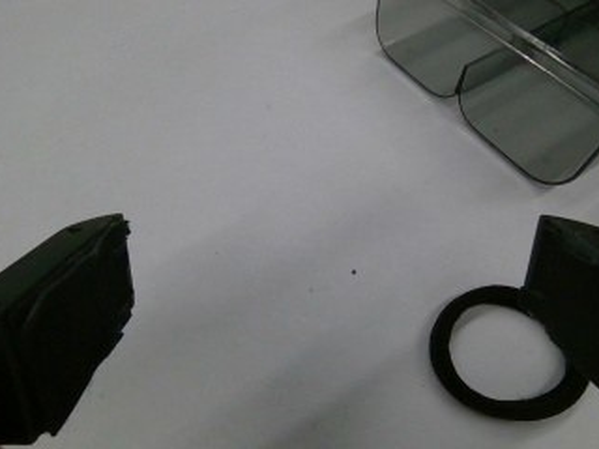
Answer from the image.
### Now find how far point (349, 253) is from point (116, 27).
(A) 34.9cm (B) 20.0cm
B

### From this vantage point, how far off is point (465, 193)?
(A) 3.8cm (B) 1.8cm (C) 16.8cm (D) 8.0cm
C

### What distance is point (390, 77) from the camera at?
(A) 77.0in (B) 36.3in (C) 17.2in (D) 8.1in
D

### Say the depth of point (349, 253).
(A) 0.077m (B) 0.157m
B

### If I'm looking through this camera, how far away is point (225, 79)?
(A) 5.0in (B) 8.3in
B

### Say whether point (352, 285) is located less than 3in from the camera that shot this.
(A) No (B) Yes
A

